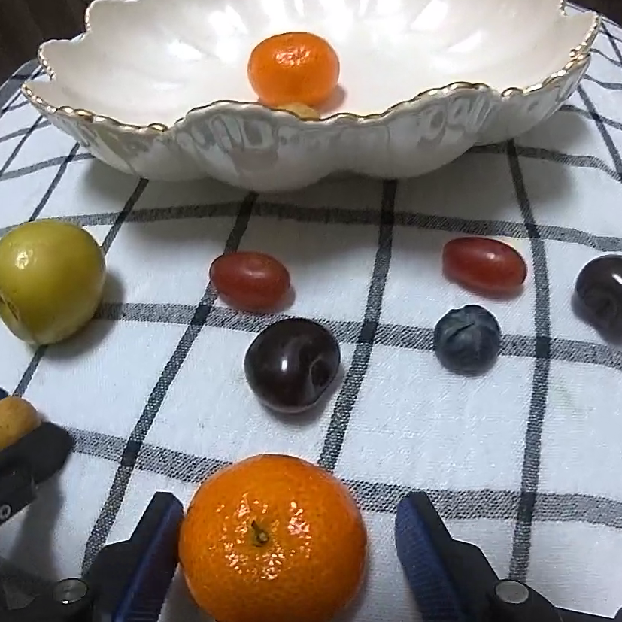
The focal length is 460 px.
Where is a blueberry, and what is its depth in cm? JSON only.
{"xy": [464, 335], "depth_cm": 13.2}
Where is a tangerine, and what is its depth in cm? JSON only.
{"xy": [272, 538], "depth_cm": 9.3}
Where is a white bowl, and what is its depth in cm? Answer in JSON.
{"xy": [456, 53], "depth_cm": 20.9}
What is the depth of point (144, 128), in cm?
12.6
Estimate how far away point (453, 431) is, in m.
0.132
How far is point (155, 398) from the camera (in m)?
0.152
